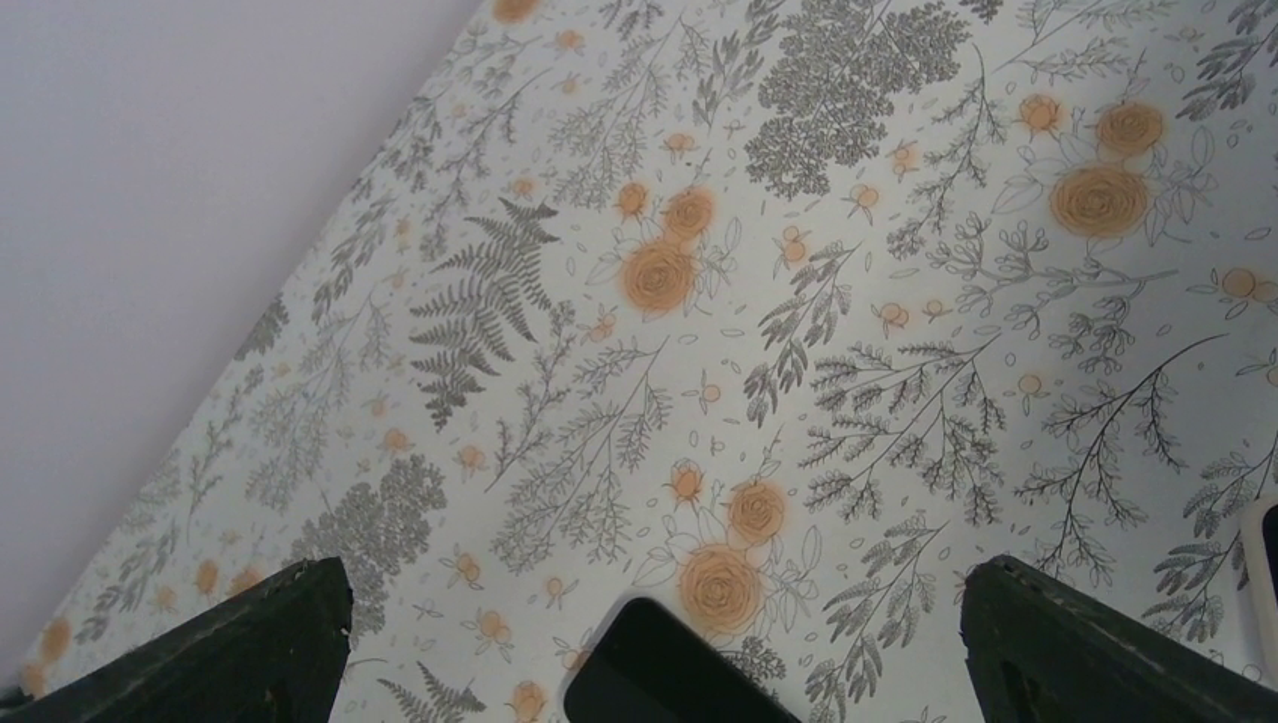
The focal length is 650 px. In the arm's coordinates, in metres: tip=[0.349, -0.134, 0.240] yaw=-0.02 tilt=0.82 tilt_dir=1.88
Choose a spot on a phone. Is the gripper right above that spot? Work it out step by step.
Phone: at (654, 677)
Going straight down, the gripper lands at: (822, 586)
Error right in the image ≈ -0.080 m
Error up in the image ≈ -0.039 m
Image right, in the arm's axes = (cos(yaw), sin(yaw)) = (cos(-0.02), sin(-0.02)) = (1.000, -0.020)
Image up, in the arm's axes = (-sin(yaw), cos(yaw)) = (0.020, 1.000)
Move = error right × image right + error up × image up = -0.080 × (1.000, -0.020) + (-0.039) × (0.020, 1.000) = (-0.081, -0.037) m
Goal = tip + move = (0.349, -0.134) + (-0.081, -0.037) = (0.268, -0.171) m
Length of the move = √((-0.081)² + (-0.037)²) = 0.089 m
Lined up (within 0.02 m)? 0.089 ≥ 0.02, so no
